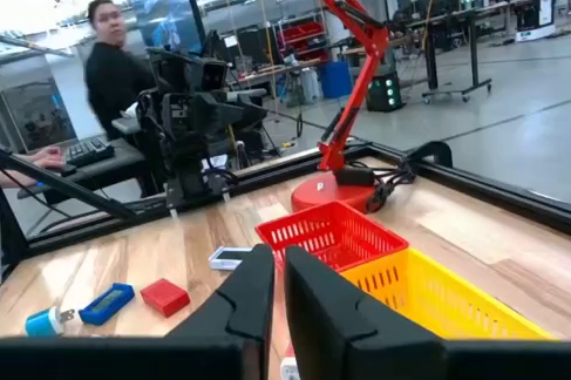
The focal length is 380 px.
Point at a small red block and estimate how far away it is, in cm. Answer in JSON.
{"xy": [163, 294], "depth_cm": 45.4}
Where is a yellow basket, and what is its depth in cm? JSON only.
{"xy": [405, 279], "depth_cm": 34.0}
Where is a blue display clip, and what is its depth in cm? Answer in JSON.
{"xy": [100, 310], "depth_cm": 45.6}
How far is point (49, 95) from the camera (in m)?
4.037
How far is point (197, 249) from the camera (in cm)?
58.3
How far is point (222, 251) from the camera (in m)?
0.532
